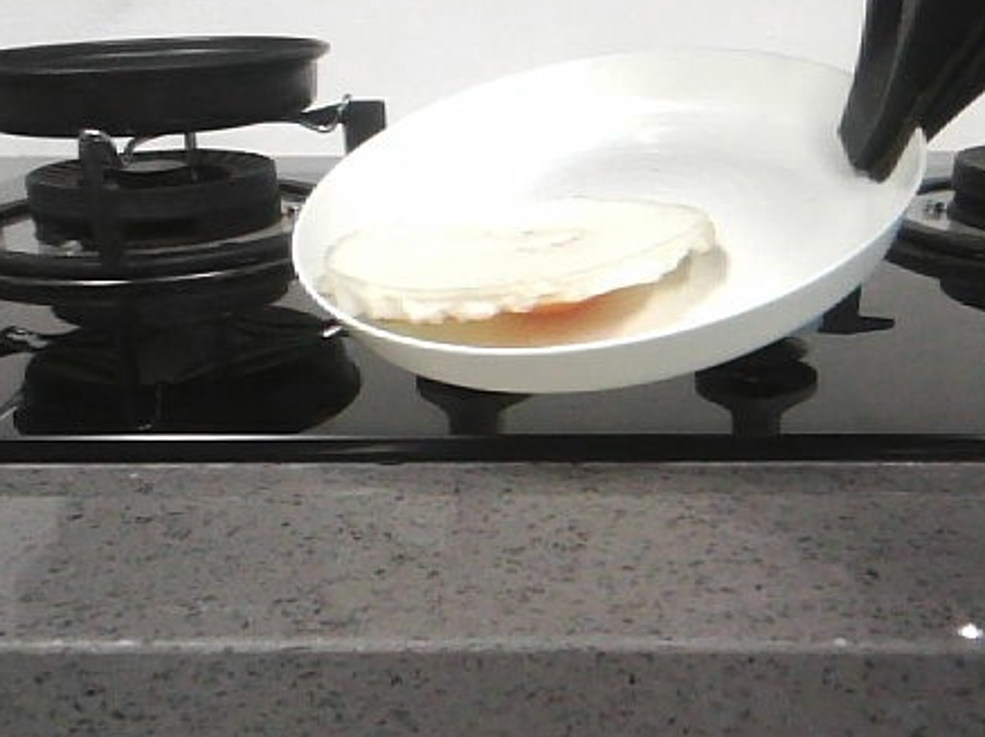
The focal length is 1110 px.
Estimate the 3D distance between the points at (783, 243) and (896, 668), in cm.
13.2
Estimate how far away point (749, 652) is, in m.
0.23
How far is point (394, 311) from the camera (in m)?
0.27
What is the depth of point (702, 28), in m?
0.75
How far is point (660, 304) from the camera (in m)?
0.30
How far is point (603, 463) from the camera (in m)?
0.31
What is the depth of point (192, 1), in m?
0.75
